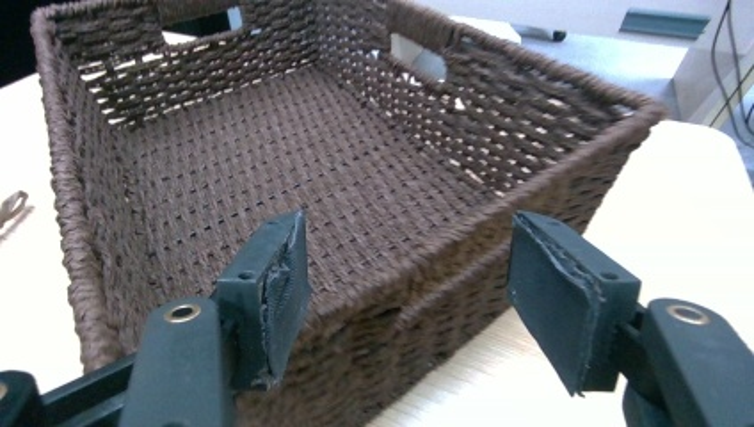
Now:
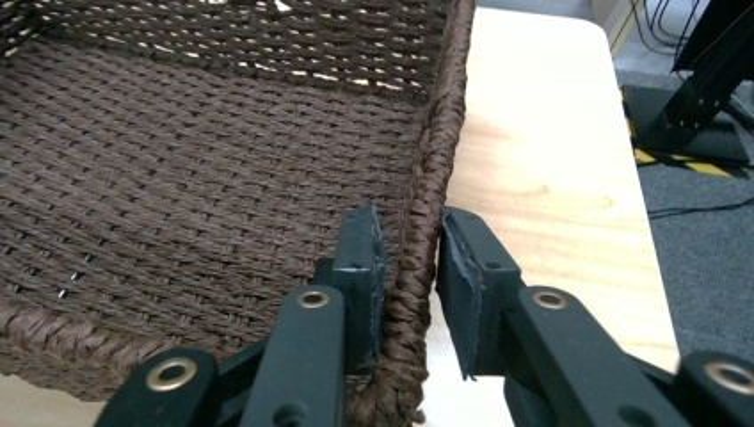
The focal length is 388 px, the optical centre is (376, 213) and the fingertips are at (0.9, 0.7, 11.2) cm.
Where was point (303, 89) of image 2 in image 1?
[446, 177]
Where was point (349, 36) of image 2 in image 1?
[502, 151]
